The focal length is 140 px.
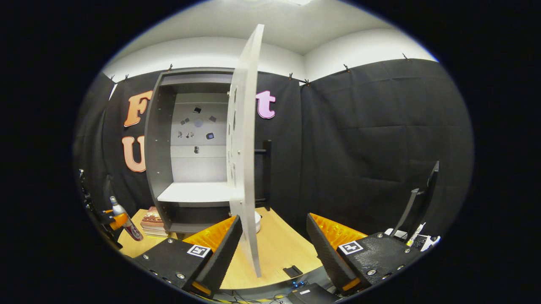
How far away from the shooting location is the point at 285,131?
4.137 ft

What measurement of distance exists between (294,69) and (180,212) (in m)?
2.246

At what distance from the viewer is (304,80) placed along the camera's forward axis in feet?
4.724

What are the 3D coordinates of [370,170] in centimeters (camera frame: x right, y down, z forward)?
(70.0, 12.5, 76.6)

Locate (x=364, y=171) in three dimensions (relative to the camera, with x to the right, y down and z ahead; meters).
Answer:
(0.676, 0.131, 0.805)

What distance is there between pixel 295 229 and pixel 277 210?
444 mm

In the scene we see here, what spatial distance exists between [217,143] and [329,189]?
0.985 meters

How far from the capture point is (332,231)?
0.319ft

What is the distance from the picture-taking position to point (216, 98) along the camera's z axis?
76.8cm

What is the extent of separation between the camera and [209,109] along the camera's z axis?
0.770 meters

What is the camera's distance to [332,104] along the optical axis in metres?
1.055

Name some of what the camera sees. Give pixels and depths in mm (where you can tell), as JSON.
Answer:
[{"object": "cabinet", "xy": [186, 147], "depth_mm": 724}, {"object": "bottle", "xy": [133, 230]}, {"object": "door", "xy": [243, 160], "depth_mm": 193}, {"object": "stand", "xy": [422, 194]}]

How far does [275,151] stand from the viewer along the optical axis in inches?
48.39

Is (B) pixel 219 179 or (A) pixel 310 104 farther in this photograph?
(A) pixel 310 104

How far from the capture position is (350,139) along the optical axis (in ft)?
3.032

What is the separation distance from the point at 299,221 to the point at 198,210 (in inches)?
42.56

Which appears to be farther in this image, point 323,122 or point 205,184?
point 323,122

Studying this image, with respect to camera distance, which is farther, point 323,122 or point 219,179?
point 323,122
